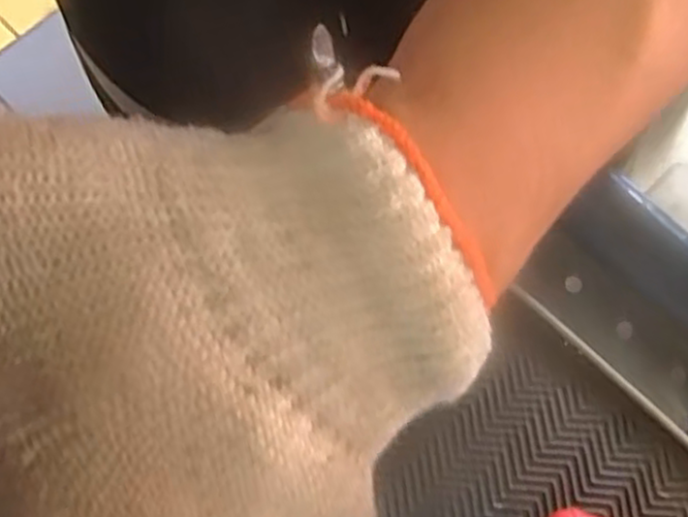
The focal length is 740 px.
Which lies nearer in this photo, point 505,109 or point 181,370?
point 181,370

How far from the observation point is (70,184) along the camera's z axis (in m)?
0.121

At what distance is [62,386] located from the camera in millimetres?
114

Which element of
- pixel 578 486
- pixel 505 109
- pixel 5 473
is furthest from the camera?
pixel 578 486

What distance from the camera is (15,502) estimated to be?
111 millimetres

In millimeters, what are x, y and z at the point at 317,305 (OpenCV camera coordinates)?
(-4, 8, 129)

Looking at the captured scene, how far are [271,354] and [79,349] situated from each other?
29mm

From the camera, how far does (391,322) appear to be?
0.133 m

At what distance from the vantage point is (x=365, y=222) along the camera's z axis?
0.130 metres

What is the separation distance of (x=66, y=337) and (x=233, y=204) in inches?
1.29

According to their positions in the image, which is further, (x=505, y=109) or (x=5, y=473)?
(x=505, y=109)

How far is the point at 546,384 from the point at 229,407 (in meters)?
0.227

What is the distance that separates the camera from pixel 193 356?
0.119 meters

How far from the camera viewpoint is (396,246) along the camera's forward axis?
0.130 m

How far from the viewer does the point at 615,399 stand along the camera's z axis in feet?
1.028

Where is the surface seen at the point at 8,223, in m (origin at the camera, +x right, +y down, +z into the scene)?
(-0.048, -0.004, 0.117)

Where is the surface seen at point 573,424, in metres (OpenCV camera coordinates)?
(0.101, 0.073, 0.311)

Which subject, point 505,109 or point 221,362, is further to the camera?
point 505,109

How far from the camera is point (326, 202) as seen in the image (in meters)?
0.131

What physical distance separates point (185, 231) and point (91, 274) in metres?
0.015

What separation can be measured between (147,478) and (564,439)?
23.8 cm

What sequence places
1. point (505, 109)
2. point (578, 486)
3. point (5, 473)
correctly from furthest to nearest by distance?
point (578, 486) > point (505, 109) > point (5, 473)

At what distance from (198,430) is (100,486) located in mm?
16
